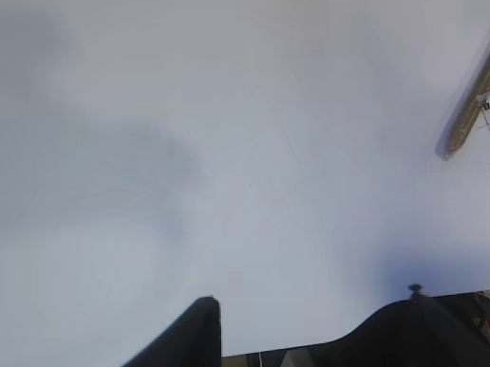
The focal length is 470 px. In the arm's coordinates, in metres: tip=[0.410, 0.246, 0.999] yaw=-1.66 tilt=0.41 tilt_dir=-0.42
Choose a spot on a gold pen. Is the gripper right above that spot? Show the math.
Gold pen: pixel (467, 117)
Where the gripper would land: (264, 253)
Gap right in the image ≈ 0.157 m
Gap up in the image ≈ 0.107 m
Image right, in the arm's axes = (cos(yaw), sin(yaw)) = (cos(-1.66), sin(-1.66)) = (-0.089, -0.996)
Image up, in the arm's axes = (-sin(yaw), cos(yaw)) = (0.996, -0.089)
Move = gap right * image right + gap up * image up = 0.157 * (-0.089, -0.996) + 0.107 * (0.996, -0.089) = (0.093, -0.166) m
Target = tip + move = (0.410, 0.246) + (0.093, -0.166) = (0.503, 0.080) m
Length of the move = sqrt(0.093^2 + (-0.166)^2) = 0.190 m
Lined up (within 0.02 m)? 0.190 >= 0.02, so no
